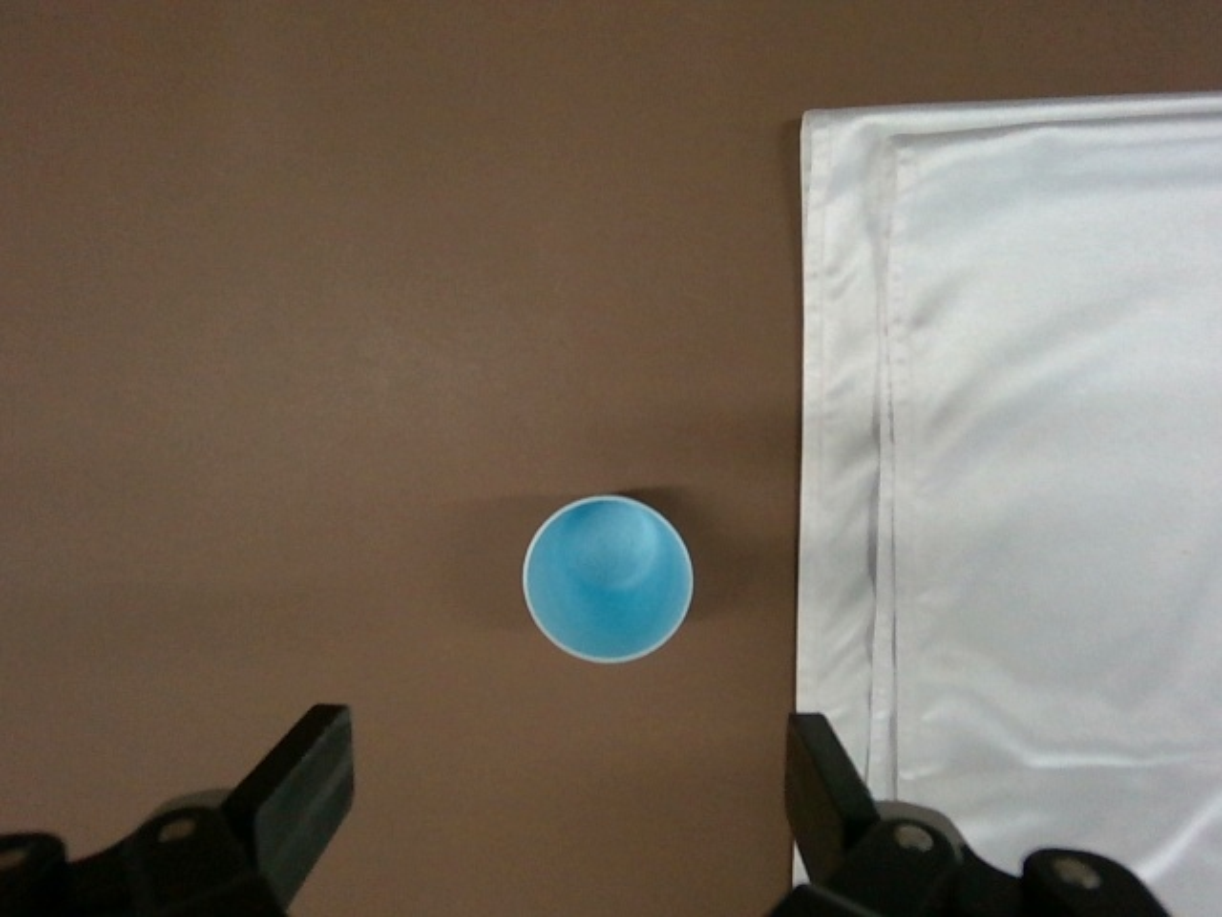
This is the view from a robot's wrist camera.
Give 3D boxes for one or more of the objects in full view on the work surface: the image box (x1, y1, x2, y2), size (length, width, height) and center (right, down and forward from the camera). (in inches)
1. blue cup: [523, 495, 693, 663], [3.2, 2.6, 2.7], [-0.1, 2.3, 15.0] in

